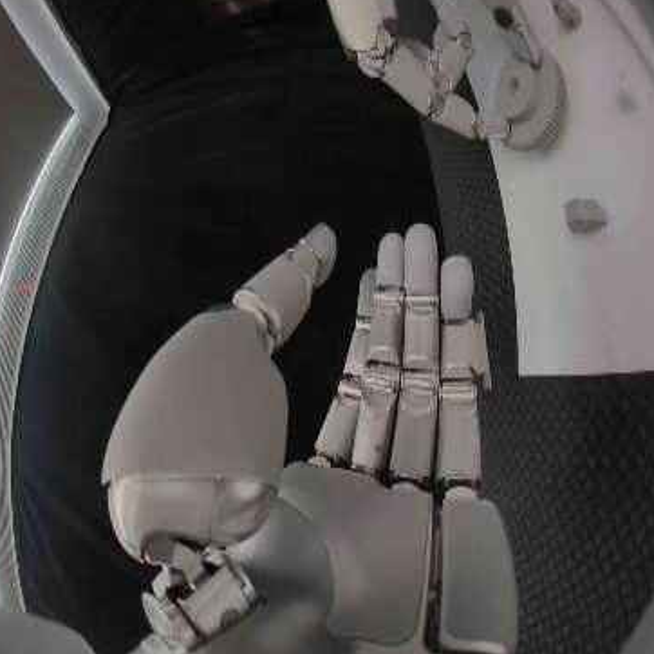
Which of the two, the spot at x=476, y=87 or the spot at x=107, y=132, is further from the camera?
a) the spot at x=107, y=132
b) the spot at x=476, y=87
a
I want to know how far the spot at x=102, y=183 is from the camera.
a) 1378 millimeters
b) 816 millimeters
b
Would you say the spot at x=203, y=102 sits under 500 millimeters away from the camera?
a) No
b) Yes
a
